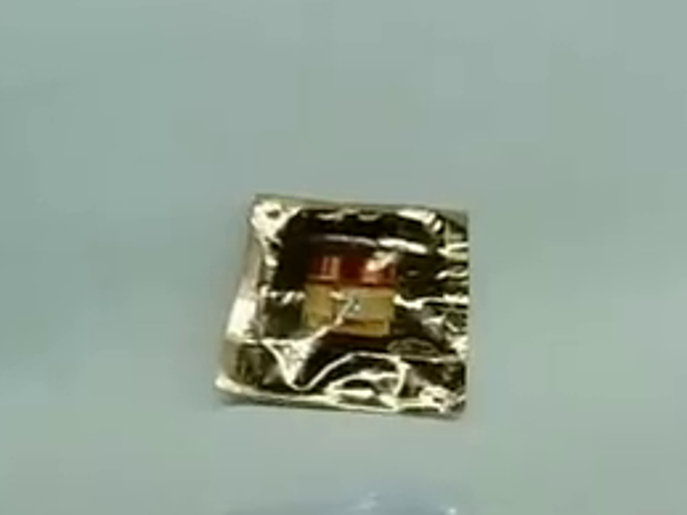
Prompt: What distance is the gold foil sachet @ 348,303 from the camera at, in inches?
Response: Depth: 5.9 inches.

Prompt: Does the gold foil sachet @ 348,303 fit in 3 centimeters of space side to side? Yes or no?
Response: No.

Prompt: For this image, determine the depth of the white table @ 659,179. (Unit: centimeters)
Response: Around 17.1 centimeters.

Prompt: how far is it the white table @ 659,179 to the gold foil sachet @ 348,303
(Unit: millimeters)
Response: About 121 millimeters apart.

